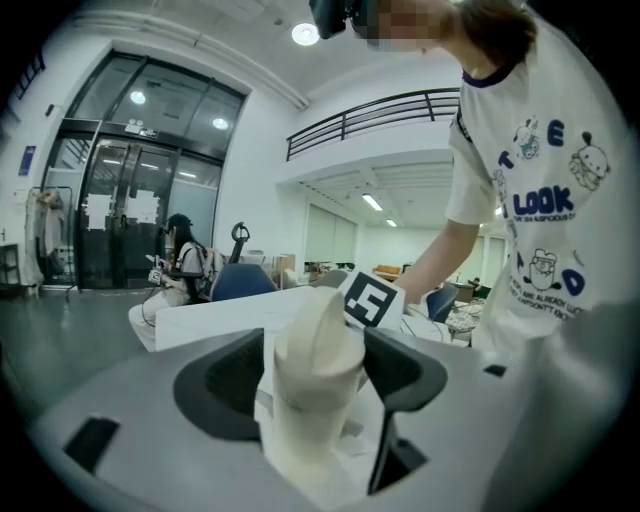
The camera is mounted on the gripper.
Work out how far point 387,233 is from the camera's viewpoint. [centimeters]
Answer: 553 cm
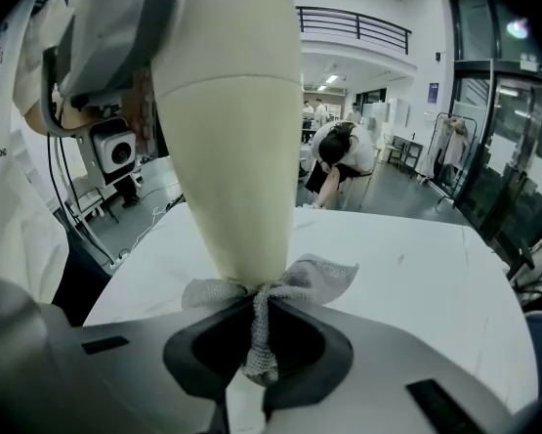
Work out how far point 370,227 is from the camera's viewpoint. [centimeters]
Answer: 20 cm
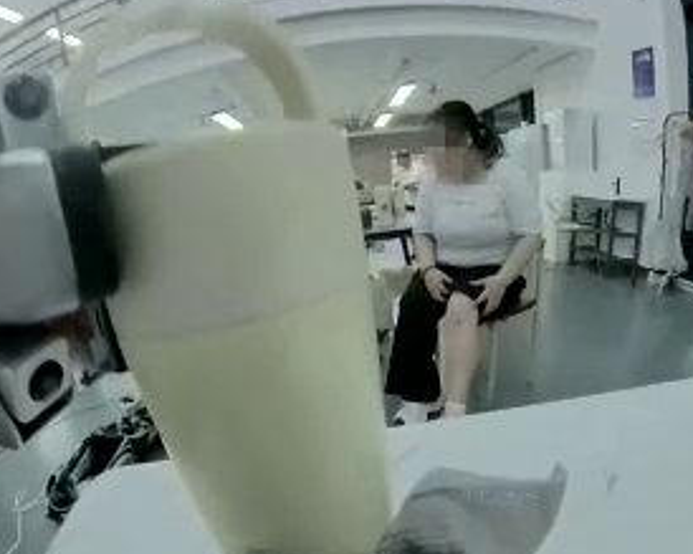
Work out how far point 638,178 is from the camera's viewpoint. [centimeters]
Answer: 312 cm
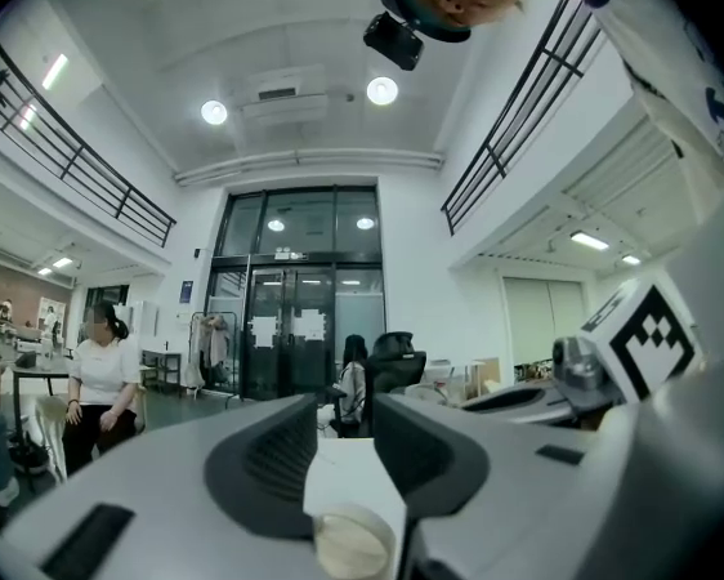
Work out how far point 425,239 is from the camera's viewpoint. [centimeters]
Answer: 350 cm
